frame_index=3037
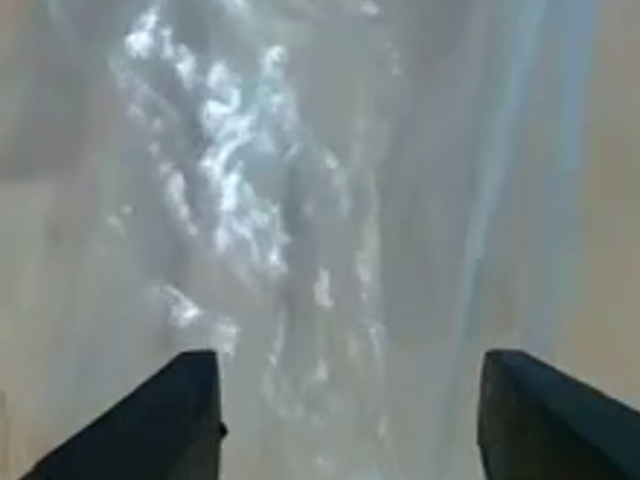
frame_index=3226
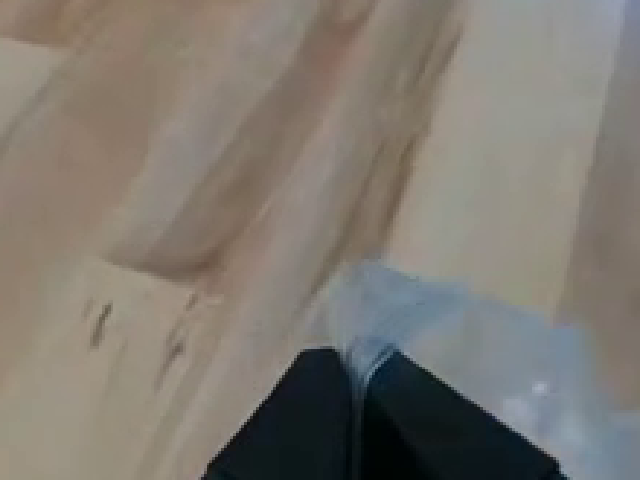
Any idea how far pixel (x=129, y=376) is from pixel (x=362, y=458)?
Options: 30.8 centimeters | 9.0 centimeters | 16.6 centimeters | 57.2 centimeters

16.6 centimeters

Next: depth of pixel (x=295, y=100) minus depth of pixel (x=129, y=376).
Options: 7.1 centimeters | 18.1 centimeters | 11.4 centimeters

7.1 centimeters

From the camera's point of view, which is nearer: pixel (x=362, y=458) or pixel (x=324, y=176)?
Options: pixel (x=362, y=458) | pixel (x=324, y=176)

pixel (x=362, y=458)

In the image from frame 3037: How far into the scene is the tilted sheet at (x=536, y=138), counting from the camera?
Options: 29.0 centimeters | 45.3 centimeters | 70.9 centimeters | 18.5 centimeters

29.0 centimeters

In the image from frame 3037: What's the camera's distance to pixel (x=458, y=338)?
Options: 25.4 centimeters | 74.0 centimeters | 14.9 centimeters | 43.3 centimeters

25.4 centimeters

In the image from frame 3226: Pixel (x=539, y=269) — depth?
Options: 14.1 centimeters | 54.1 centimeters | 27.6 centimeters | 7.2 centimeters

27.6 centimeters

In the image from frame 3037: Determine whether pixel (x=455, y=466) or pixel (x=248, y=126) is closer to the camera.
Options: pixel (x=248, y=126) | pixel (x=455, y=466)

pixel (x=455, y=466)

